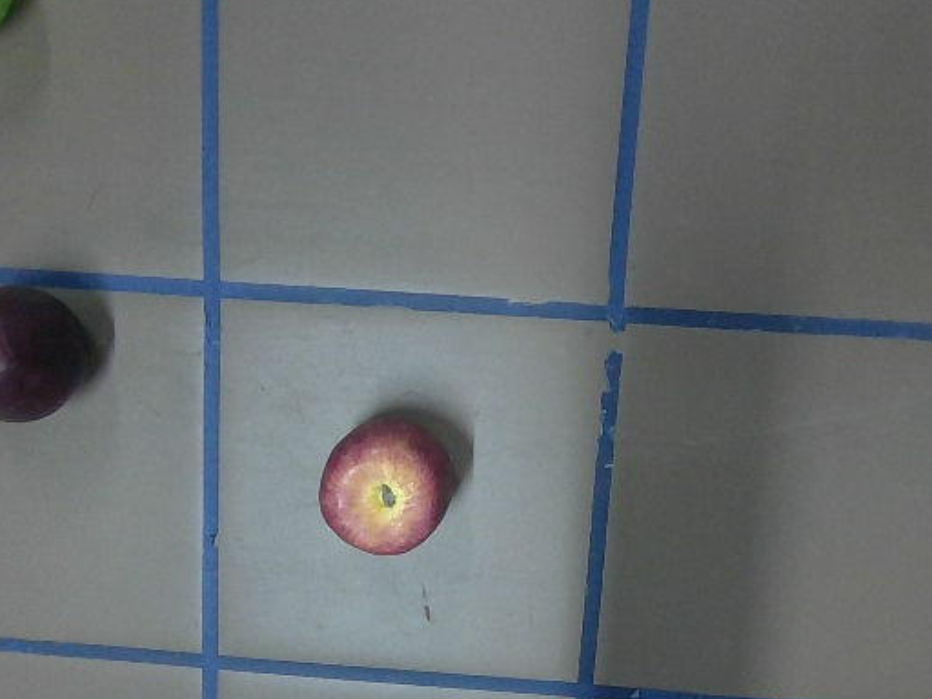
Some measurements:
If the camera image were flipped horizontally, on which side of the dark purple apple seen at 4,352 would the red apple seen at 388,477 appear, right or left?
left
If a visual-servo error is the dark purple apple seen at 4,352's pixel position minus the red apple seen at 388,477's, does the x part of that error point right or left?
left
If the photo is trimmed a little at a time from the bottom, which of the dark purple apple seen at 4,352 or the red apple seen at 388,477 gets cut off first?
the red apple
